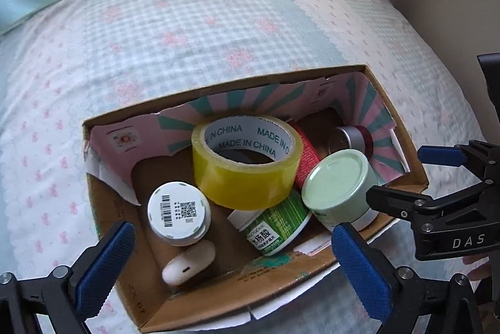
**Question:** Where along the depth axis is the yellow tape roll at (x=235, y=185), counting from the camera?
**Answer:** 17.3 centimeters

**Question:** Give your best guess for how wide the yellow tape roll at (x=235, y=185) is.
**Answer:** 8.4 centimeters

